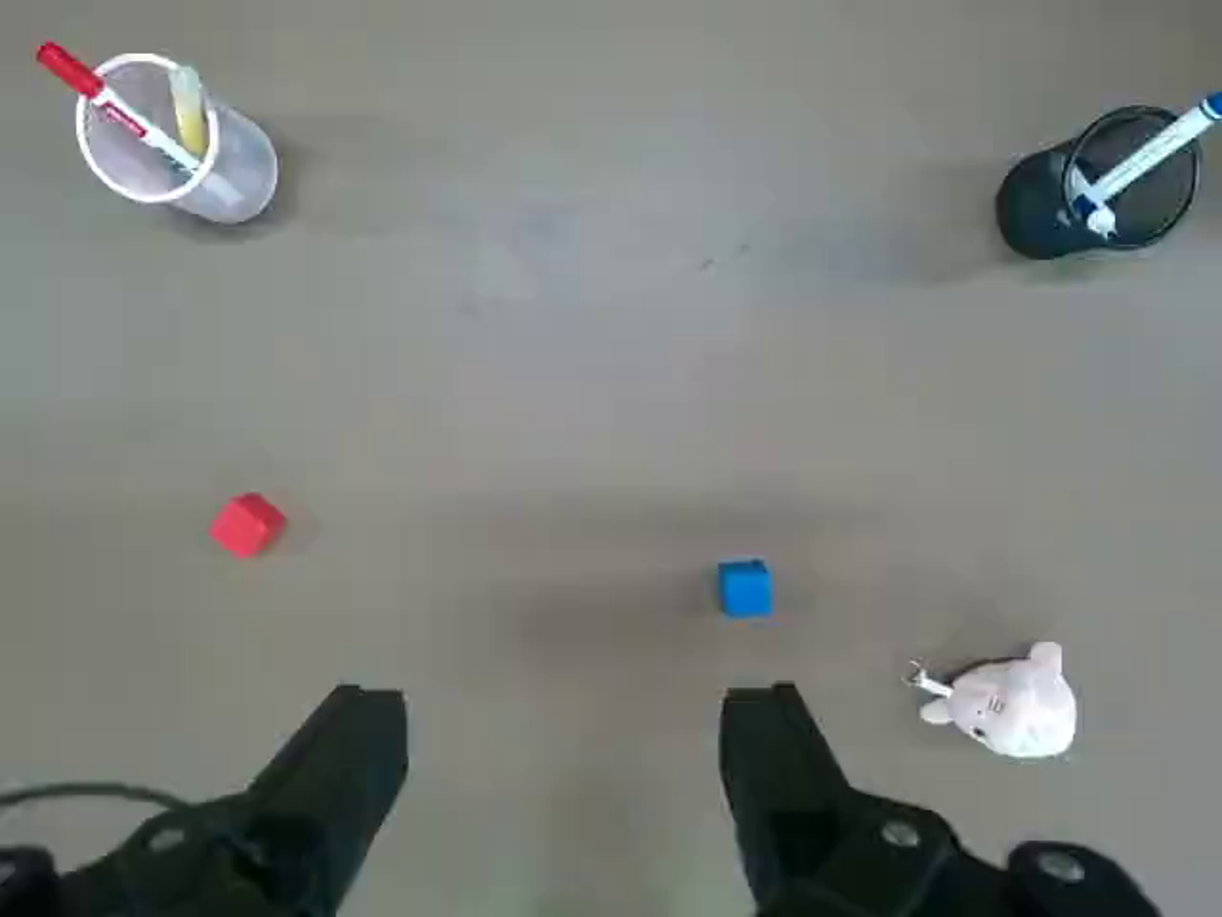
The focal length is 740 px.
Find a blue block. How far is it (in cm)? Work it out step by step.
Pixel: (745, 581)
Edges: (744, 560), (744, 618)
Span in pixels = 618 - 560 = 58 px
Physical span: about 4.5 cm
Distance = focal length * physical span / span in pixels = 740 * 4.5 / 58 = 57.4 cm
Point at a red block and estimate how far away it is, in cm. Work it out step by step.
Pixel: (249, 524)
Edges: (227, 549), (267, 503)
Span in pixels = sqrt((267 - 227)^2 + (549 - 503)^2) = 61 px
Physical span: about 4.5 cm
Distance = focal length * physical span / span in pixels = 740 * 4.5 / 61 = 54.6 cm
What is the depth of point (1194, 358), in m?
0.591
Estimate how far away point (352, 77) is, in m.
0.552
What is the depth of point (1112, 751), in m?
0.642
